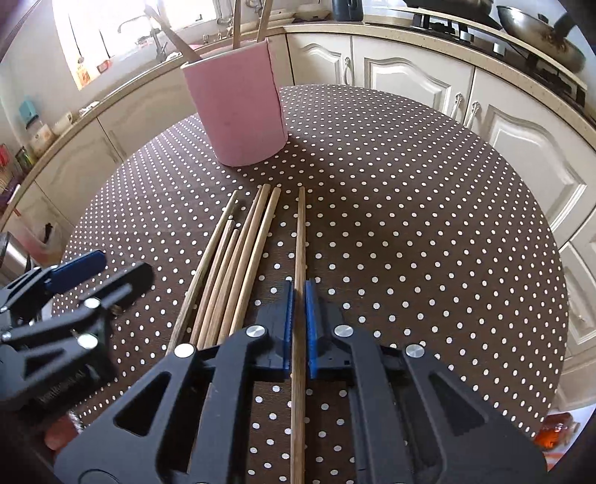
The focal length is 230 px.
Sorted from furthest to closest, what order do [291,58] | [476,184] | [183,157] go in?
[291,58]
[183,157]
[476,184]

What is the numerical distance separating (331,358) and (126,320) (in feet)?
0.526

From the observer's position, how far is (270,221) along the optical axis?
16.6 centimetres

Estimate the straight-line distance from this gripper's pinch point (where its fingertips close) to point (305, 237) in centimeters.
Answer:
4.0

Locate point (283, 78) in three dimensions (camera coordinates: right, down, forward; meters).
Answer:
(-0.077, -0.712, 0.922)

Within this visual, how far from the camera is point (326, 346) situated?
74 millimetres

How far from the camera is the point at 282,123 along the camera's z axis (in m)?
0.210

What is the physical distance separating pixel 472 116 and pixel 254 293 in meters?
0.591

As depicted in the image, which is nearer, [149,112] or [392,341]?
[392,341]

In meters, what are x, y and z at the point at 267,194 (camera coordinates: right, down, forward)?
(-0.026, -0.027, 0.181)

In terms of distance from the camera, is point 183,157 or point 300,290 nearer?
point 300,290

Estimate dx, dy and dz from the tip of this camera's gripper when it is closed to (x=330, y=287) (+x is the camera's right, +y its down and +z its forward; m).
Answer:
(0.017, -0.002, 0.004)

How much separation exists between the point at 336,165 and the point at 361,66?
25.36 inches

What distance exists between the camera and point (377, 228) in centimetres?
15.3

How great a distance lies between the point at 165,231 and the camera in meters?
0.179

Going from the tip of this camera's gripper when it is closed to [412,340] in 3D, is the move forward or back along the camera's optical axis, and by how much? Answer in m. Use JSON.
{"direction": "back", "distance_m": 0.024}

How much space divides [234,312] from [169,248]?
0.086 metres

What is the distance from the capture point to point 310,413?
0.296ft

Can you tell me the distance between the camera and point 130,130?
2.222 feet

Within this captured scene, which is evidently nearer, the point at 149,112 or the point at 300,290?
the point at 300,290

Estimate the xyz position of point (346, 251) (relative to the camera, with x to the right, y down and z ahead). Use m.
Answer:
(0.030, 0.015, 0.146)

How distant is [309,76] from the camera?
0.849 metres

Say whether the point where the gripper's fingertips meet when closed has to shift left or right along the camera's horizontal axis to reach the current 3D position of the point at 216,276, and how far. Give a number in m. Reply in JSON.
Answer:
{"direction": "left", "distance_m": 0.057}

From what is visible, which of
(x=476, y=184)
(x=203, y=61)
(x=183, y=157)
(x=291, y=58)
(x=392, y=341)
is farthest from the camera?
(x=291, y=58)

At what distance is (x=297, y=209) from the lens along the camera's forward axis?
0.173 metres

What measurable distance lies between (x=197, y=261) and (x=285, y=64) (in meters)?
1.065

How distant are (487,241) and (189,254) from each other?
22.8cm
